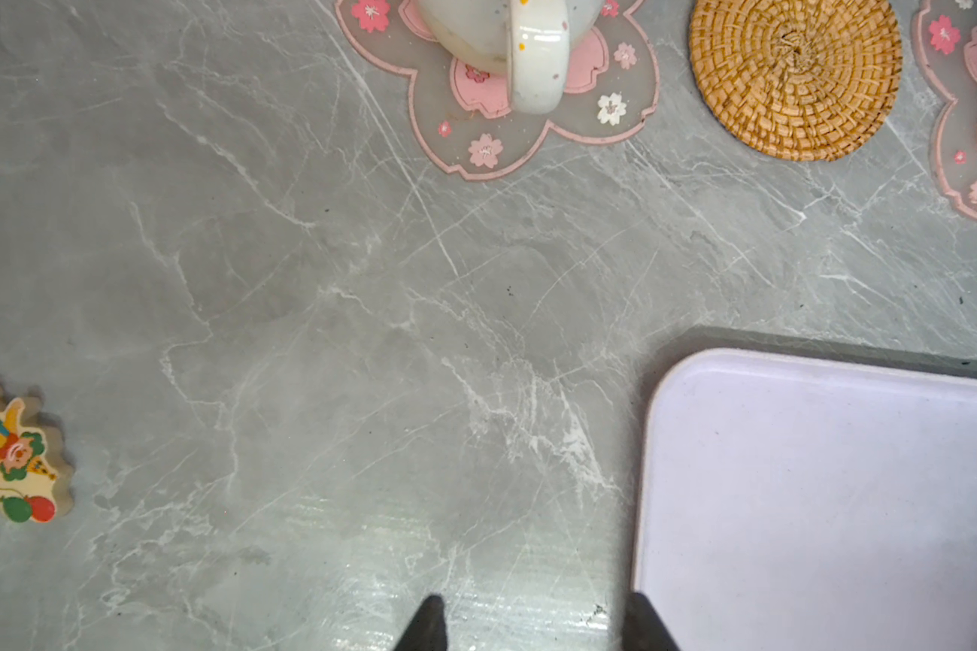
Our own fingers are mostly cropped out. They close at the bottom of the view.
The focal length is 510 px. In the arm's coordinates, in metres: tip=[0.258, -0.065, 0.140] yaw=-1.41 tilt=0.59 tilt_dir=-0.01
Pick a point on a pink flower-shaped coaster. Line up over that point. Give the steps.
Pink flower-shaped coaster: pixel (480, 139)
Where the gripper would land: (505, 495)
Gap right in the picture ≈ -0.012 m
Gap up in the picture ≈ 0.150 m
Picture right, in the arm's axes = (cos(yaw), sin(yaw)) = (cos(-1.41), sin(-1.41)) = (0.160, -0.987)
Picture up, in the arm's axes = (-sin(yaw), cos(yaw)) = (0.987, 0.160)
Move = gap right × picture right + gap up × picture up = -0.012 × (0.160, -0.987) + 0.150 × (0.987, 0.160) = (0.146, 0.036) m
Goal = tip + move = (0.258, -0.065) + (0.146, 0.036) = (0.404, -0.029) m
Distance to move = √(0.146² + 0.036²) = 0.150 m
Lined up before moving (within 0.02 m)? 0.150 ≥ 0.02, so no
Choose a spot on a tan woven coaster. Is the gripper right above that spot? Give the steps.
Tan woven coaster: pixel (791, 26)
Where the gripper would land: (505, 495)
Gap right in the picture ≈ 0.139 m
Gap up in the picture ≈ 0.208 m
Picture right, in the arm's axes = (cos(yaw), sin(yaw)) = (cos(-1.41), sin(-1.41)) = (0.160, -0.987)
Picture up, in the arm's axes = (-sin(yaw), cos(yaw)) = (0.987, 0.160)
Move = gap right × picture right + gap up × picture up = 0.139 × (0.160, -0.987) + 0.208 × (0.987, 0.160) = (0.228, -0.104) m
Goal = tip + move = (0.258, -0.065) + (0.228, -0.104) = (0.486, -0.169) m
Distance to move = √(0.228² + (-0.104)²) = 0.251 m
Lined up (within 0.02 m)? 0.251 ≥ 0.02, so no
